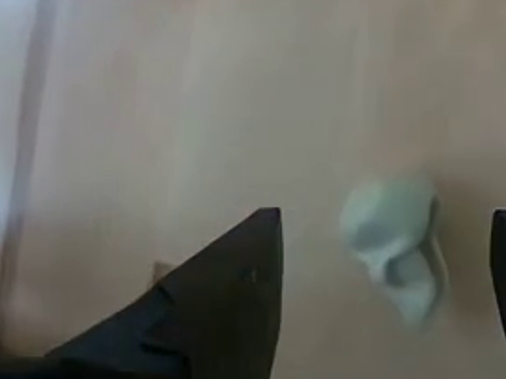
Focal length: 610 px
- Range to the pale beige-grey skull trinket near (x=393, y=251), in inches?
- 5.2 in.
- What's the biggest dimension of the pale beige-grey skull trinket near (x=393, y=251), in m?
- 0.032 m.
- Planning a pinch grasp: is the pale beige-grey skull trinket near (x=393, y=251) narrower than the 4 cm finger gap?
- Yes.
